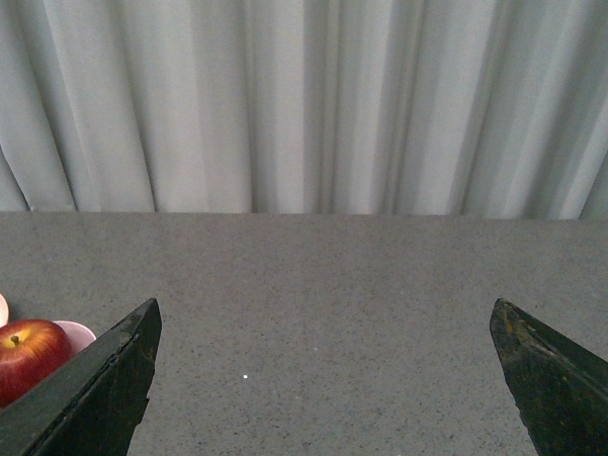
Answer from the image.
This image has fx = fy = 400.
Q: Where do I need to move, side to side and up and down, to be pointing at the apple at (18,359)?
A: Left: 23.9 cm / down: 20.9 cm
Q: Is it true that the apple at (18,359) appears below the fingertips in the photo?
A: Yes
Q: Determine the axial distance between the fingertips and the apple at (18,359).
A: 16.1 cm
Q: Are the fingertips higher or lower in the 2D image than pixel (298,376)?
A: Higher
